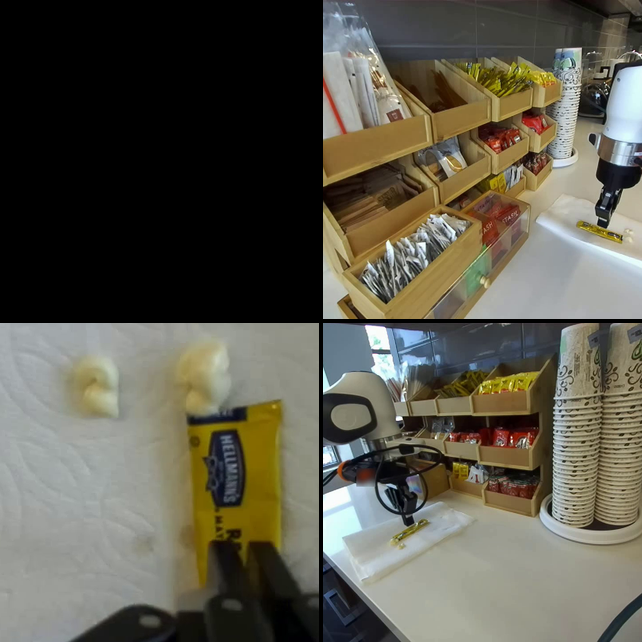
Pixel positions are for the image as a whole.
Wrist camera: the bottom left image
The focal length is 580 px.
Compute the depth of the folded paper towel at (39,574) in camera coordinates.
As far as I can tell, the folded paper towel at (39,574) is 19.9 cm from the camera.
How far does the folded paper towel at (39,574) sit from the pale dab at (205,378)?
The pale dab at (205,378) and the folded paper towel at (39,574) sit about 8.6 cm from each other.
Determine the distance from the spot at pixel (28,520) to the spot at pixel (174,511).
Between the spot at pixel (28,520) and the spot at pixel (174,511), the distance is 4.9 cm.
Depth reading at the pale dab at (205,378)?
The pale dab at (205,378) has a depth from the camera of 17.4 cm.
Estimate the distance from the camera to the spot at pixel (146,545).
In camera coordinates, the spot at pixel (146,545) has a depth of 19.6 cm.
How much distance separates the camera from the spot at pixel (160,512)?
The estimated depth of the spot at pixel (160,512) from the camera is 19.2 cm.
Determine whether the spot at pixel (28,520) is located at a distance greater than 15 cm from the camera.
yes
